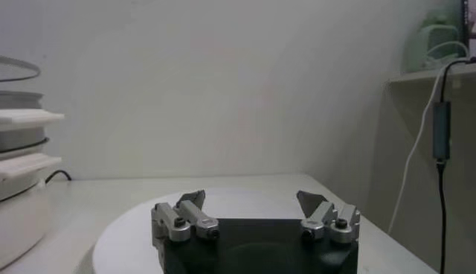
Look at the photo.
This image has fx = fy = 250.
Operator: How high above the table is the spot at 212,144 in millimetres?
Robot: 89 millimetres
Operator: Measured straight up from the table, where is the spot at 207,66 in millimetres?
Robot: 300 millimetres
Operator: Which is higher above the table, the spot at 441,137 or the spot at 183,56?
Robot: The spot at 183,56
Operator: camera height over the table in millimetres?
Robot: 199 millimetres
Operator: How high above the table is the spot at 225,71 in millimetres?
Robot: 287 millimetres
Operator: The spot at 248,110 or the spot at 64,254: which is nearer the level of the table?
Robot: The spot at 64,254
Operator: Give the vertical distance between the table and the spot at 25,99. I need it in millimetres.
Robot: 205 millimetres
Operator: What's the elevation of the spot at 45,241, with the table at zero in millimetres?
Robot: 0 millimetres
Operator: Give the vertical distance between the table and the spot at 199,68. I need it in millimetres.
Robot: 295 millimetres
